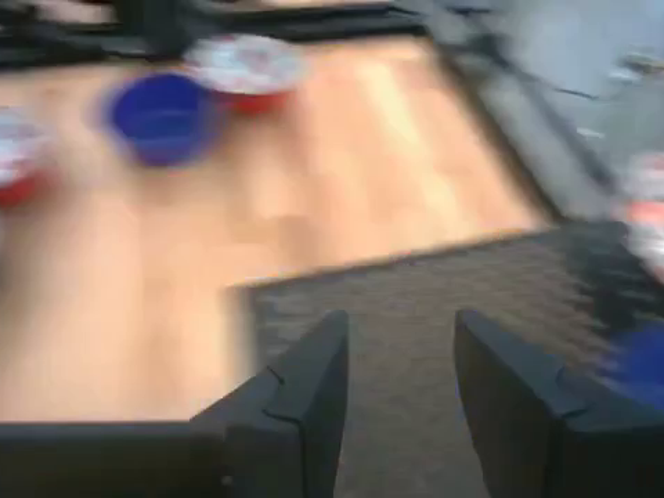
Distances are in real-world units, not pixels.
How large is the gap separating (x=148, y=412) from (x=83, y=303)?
119mm

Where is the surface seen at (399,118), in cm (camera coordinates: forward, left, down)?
(55.8, -8.5, -16.3)

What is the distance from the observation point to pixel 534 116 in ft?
1.813

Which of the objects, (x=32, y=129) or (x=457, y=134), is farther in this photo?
(x=457, y=134)

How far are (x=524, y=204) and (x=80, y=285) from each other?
446 millimetres

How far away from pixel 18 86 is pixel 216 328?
1.408 ft

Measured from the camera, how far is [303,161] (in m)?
0.508

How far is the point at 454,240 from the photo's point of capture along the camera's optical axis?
44.8 cm

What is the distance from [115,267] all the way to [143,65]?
31.7 cm

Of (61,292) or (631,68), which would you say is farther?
(631,68)

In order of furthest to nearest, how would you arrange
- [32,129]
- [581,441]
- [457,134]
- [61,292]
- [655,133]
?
[655,133], [457,134], [32,129], [61,292], [581,441]

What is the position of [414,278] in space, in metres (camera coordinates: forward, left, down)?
(0.261, -0.049, 0.017)

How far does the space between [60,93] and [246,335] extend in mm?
491

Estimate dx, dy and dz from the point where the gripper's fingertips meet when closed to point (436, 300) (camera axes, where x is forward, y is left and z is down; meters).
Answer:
(0.145, -0.042, 0.010)

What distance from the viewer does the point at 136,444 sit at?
36mm

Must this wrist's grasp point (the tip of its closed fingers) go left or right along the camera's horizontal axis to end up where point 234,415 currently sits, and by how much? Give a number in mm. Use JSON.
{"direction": "left", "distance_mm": 31}

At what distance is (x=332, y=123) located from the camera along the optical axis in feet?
1.793

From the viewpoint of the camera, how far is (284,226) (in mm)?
454

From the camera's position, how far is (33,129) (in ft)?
1.517

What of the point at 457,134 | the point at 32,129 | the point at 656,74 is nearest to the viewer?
the point at 32,129

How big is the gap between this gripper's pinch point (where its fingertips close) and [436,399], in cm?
13.0

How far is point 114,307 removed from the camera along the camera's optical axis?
1.307 feet

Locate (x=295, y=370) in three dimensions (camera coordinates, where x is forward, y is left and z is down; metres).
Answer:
(0.073, 0.006, 0.019)

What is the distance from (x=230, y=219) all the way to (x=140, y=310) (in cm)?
12.0

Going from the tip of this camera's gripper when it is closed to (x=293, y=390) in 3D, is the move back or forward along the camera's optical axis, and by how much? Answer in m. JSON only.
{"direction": "back", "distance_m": 0.042}

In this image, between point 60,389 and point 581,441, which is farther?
point 60,389

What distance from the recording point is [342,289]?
25.6cm
